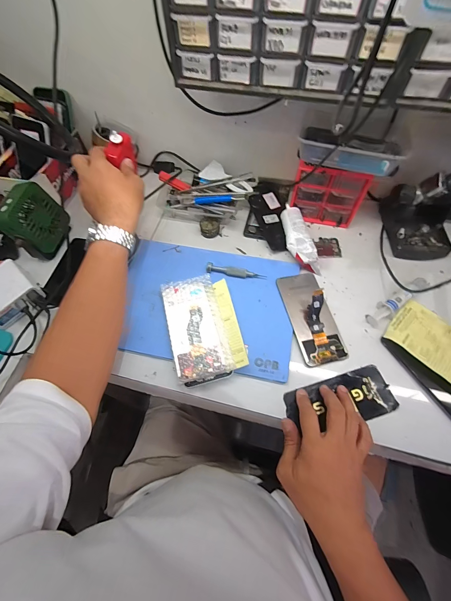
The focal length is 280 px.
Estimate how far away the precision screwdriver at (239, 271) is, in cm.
49.6
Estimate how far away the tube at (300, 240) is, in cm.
52.9
